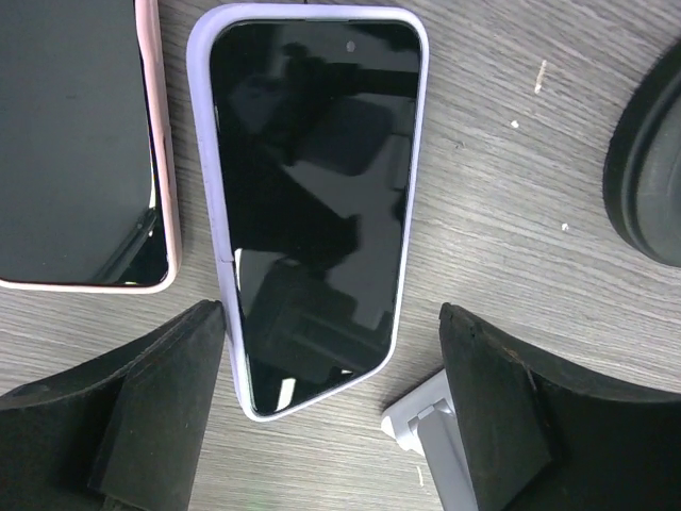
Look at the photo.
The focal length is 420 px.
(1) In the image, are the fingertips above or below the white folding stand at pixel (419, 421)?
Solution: above
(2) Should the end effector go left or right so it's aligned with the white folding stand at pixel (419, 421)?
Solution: right
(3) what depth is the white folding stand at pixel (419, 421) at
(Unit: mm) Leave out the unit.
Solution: 210
